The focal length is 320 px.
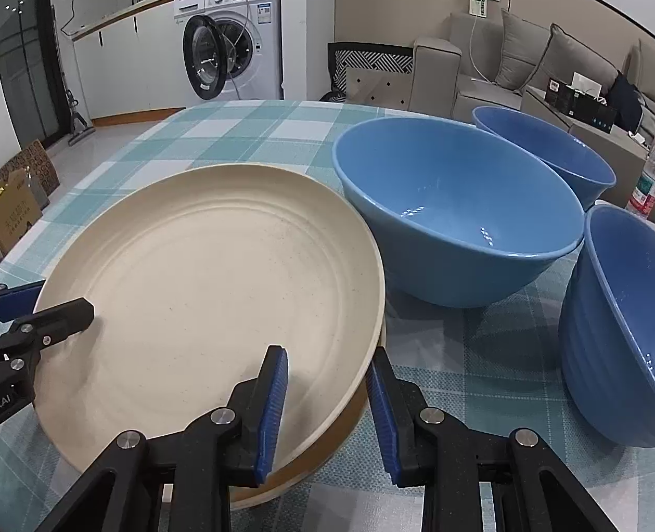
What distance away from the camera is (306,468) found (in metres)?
0.095

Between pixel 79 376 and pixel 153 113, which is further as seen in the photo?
pixel 153 113

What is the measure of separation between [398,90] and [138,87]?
176.0 cm

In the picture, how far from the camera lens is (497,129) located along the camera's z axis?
307 millimetres

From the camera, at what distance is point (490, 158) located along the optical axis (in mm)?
226

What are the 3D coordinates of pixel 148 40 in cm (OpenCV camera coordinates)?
(-111.4, -143.9, 139.0)

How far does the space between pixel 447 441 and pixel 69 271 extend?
21.7cm

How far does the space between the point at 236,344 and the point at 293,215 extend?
0.087 meters

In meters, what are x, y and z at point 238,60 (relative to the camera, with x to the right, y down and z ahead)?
(-0.456, -1.069, 1.350)

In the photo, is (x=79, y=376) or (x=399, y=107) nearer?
(x=79, y=376)

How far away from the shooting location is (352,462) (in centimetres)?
13.8

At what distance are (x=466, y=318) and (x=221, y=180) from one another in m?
0.192

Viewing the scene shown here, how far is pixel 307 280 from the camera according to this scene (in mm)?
168

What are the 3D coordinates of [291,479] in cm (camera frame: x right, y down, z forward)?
(-1.3, 7.4, 9.2)

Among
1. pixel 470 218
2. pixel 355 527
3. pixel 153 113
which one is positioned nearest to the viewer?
pixel 355 527

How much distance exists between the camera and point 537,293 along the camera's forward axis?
0.718 ft

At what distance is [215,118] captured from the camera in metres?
0.479

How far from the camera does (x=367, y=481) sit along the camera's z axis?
0.130 m

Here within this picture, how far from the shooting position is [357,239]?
15.6 centimetres

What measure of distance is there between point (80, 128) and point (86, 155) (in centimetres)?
63.7

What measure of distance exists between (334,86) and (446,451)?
2171 millimetres

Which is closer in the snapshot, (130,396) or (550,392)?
(130,396)

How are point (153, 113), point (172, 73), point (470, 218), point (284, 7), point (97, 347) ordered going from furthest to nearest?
point (153, 113) > point (172, 73) > point (284, 7) > point (470, 218) > point (97, 347)
